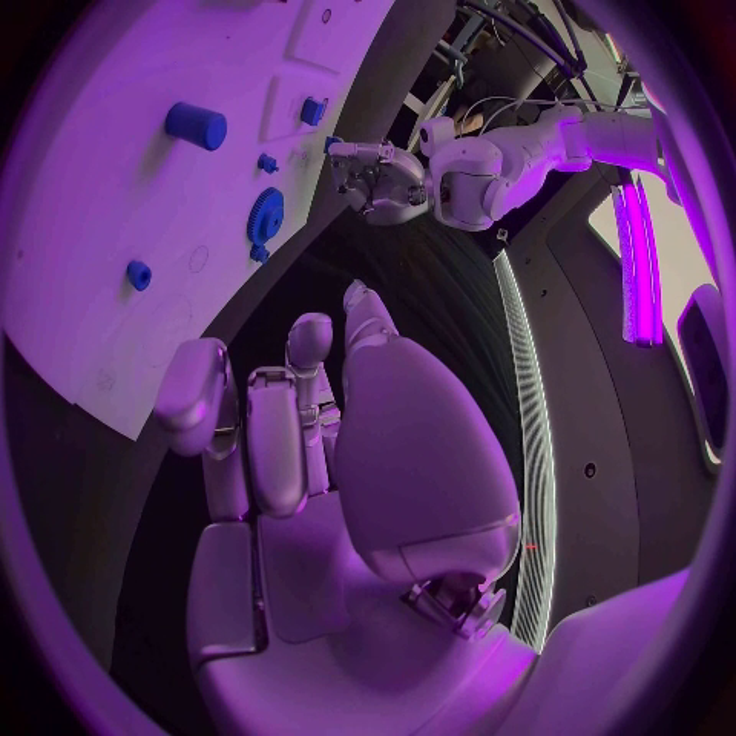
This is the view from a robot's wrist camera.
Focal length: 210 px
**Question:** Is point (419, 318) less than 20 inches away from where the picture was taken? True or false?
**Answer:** false

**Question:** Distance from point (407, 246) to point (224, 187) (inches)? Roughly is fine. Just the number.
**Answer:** 48

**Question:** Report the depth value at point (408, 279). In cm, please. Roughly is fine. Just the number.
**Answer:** 103

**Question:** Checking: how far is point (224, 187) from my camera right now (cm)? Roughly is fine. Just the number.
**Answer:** 13

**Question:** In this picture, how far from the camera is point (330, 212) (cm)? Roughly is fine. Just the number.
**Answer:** 48

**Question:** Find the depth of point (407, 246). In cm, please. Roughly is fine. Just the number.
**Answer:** 118

